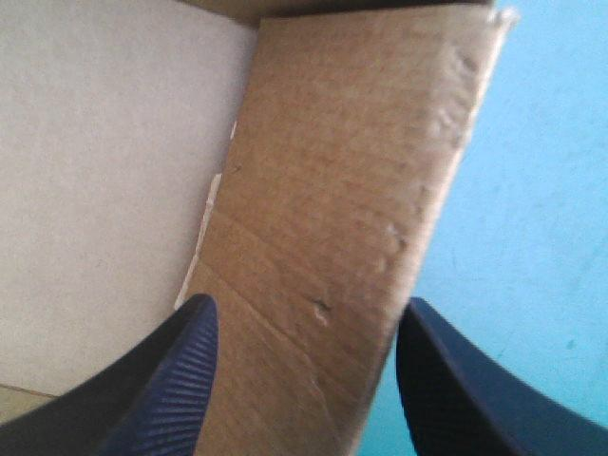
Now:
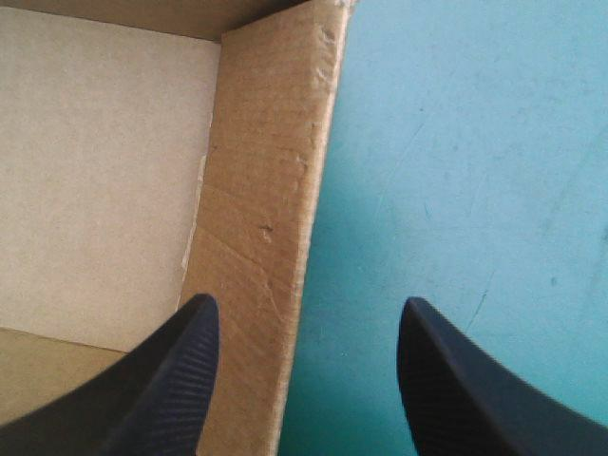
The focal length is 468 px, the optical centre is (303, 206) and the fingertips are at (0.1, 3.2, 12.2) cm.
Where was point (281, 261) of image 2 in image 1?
[345, 358]
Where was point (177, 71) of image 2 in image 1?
[180, 52]
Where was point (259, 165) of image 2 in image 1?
[317, 217]
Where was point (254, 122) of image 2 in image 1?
[311, 155]
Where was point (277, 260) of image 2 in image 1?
[337, 355]
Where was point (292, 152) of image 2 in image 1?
[379, 216]
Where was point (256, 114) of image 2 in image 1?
[316, 145]
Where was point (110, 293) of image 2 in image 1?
[64, 327]
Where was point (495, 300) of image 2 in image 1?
[510, 361]
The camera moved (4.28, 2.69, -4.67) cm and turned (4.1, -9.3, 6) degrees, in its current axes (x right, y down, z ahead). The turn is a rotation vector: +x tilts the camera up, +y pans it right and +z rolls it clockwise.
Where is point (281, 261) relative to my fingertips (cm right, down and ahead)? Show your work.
Same point in image 1: (345, 358)
Lens distortion: small
Corrected for the turn = (345, 358) rotated by (-4.1, 9.3, -6) degrees = (444, 392)
Shift in x = 444 - 281 = 163 px
Pixels from centre = 444 - 303 = 141 px
Depth = (focal length * move right - pixels from centre * move ahead) / shift = (468 * 4.28 - 141 * (-4.67)) / 163 = (2003.04 - (-658.47)) / 163 = 2661.51 / 163 = 16.3 cm
Right of the camera = (x - centre x) * depth / focal length = (281 - 303) * 16.3 / 468 = -0.8 cm
Down from the camera = (y - centre y) * depth / focal length = (261 - 206) * 16.3 / 468 = 1.9 cm
Offset = (right, down, depth) - fingertips = (-0.8, 1.9, 16.3) - (0.1, 3.2, 12.2) = (-0.9, -1.3, 4.1) cm
Between the fingers? no
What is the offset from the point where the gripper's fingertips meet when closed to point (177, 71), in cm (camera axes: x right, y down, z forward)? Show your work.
Same point in image 1: (180, 52)
Lens distortion: small
Corrected for the turn = (180, 52) rotated by (-4.1, 9.3, -6) degrees = (247, 101)
Shift in x = 247 - 177 = 70 px
Pixels from centre = 247 - 303 = -56 px
Depth = (focal length * move right - pixels from centre * move ahead) / shift = (468 * 4.28 - (-56) * (-4.67)) / 70 = (2003.04 - 261.52) / 70 = 1741.52 / 70 = 24.9 cm
Right of the camera = (x - centre x) * depth / focal length = (177 - 303) * 24.9 / 468 = -6.7 cm
Down from the camera = (y - centre y) * depth / focal length = (71 - 206) * 24.9 / 468 = -7.2 cm
Offset = (right, down, depth) - fingertips = (-6.7, -7.2, 24.9) - (0.1, 3.2, 12.2) = (-6.8, -10.4, 12.7) cm
Between the fingers? no
